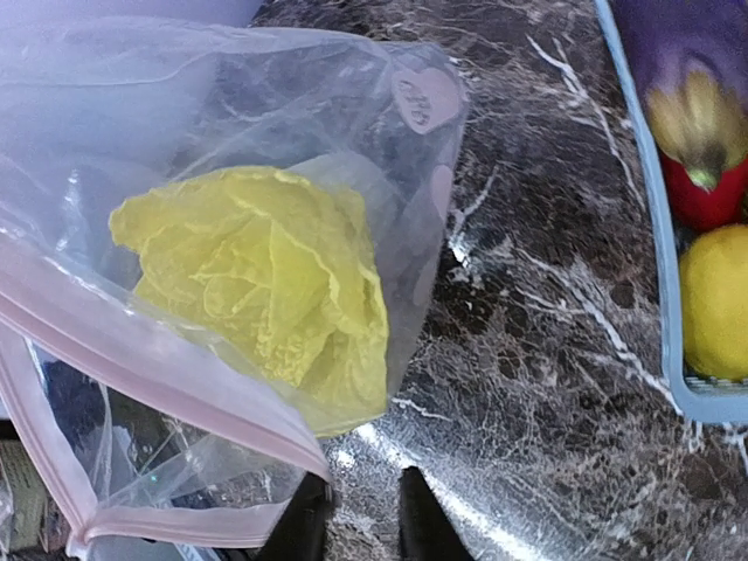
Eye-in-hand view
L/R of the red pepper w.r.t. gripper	Right.
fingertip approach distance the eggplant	1.7 inches.
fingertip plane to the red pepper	3.1 inches.
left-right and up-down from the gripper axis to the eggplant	Right by 4.0 inches, up by 4.1 inches.
